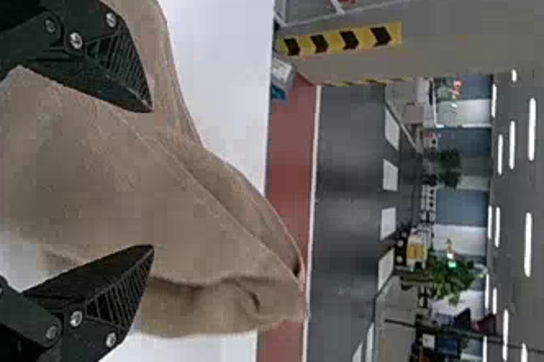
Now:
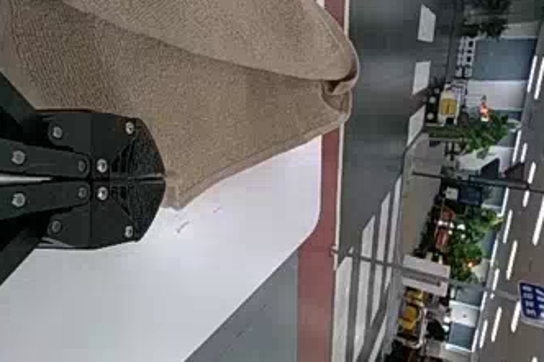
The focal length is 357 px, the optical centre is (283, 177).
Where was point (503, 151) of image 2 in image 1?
[475, 296]
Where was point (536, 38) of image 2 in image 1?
[488, 190]
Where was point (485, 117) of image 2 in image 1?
[452, 262]
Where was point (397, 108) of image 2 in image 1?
[368, 251]
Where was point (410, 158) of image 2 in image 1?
[381, 304]
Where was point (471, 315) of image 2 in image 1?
out of view
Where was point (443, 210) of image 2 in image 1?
[421, 361]
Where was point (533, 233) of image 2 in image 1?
out of view
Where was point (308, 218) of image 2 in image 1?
out of view
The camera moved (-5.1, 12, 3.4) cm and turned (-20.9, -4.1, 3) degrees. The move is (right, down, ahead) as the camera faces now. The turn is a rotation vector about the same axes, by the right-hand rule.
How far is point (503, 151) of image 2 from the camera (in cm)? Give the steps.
Match in image 1: (475, 296)
Lens distortion: small
Corrected for the turn = (475, 296) rotated by (20.9, 4.1, -3) degrees = (502, 153)
Shift in y = 153 - 151 = 2 px, too small to triangulate
Depth ~ 1243.8 cm
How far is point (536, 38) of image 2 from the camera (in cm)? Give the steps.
Match in image 1: (488, 190)
Lens distortion: small
Corrected for the turn = (488, 190) rotated by (20.9, 4.1, -3) degrees = (535, 40)
Shift in y = 40 - 38 = 2 px, too small to triangulate
Depth ~ 1150.5 cm
